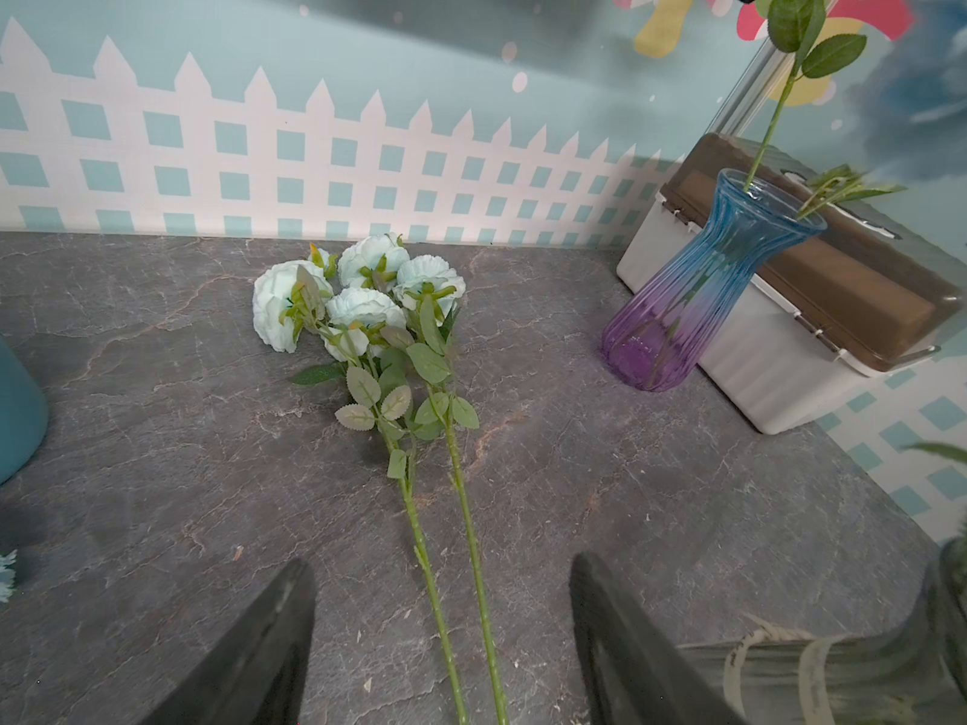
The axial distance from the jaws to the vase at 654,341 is 35.1 centimeters.
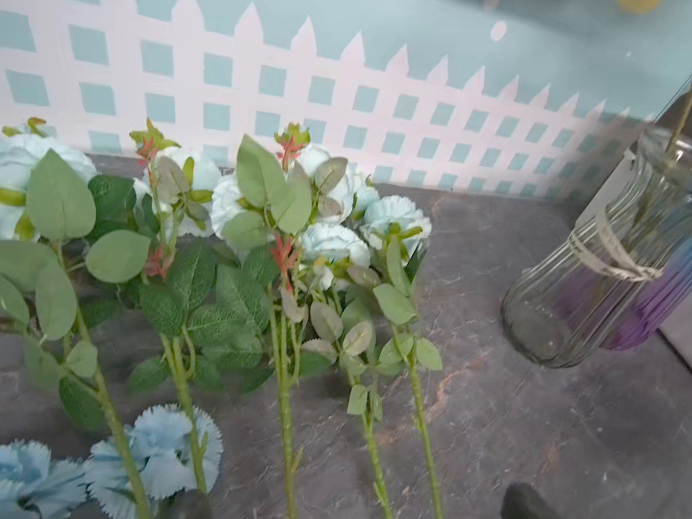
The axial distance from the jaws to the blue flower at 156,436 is 9.7 centimeters.
